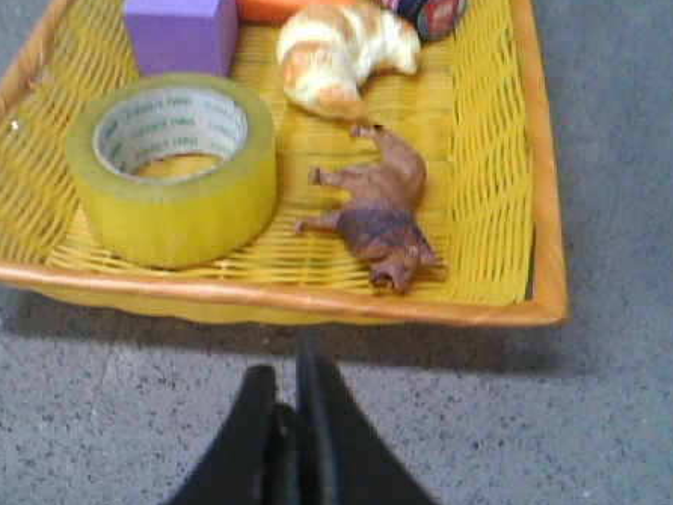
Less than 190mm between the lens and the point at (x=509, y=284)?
No
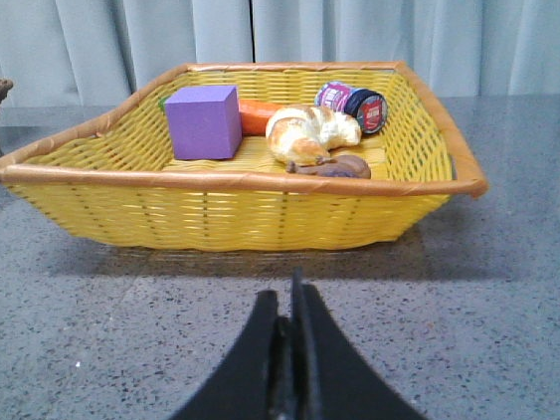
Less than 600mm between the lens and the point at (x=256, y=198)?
Yes
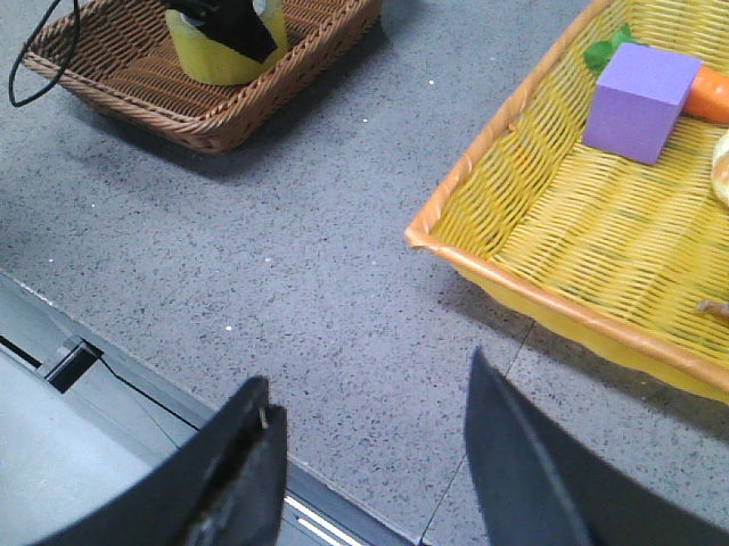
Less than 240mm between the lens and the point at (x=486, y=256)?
No
